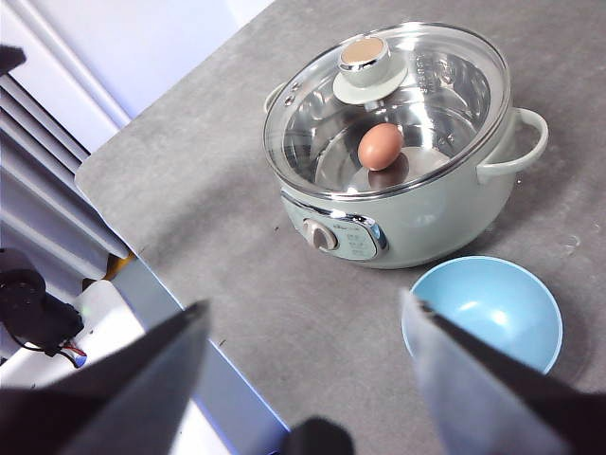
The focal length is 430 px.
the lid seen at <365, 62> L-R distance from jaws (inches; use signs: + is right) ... +1.9
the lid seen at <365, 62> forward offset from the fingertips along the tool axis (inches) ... 11.1
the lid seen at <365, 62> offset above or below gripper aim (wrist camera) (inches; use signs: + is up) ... +2.8
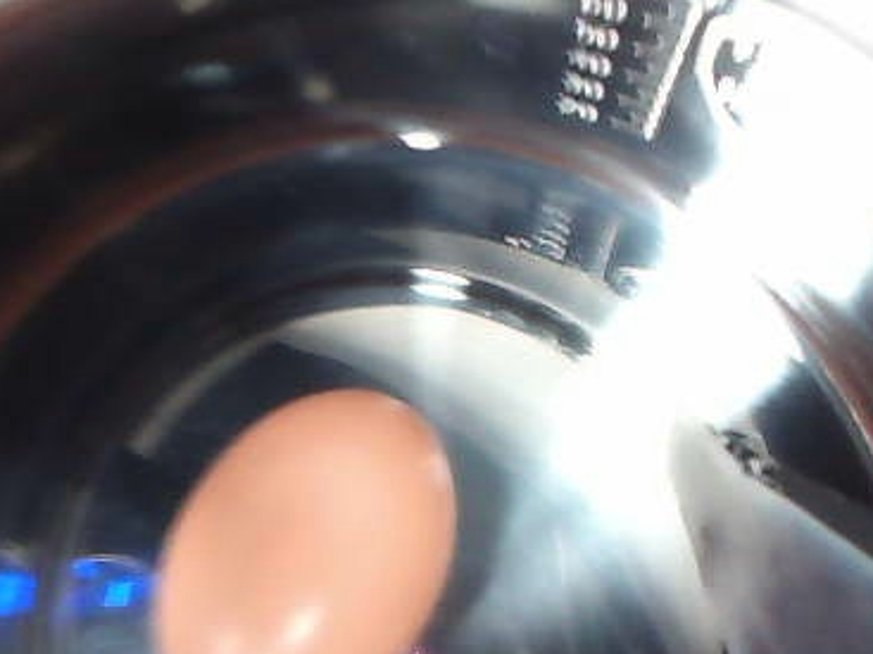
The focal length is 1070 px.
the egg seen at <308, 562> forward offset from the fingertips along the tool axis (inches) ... 0.6
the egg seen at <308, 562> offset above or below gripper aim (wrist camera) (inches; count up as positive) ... -1.1
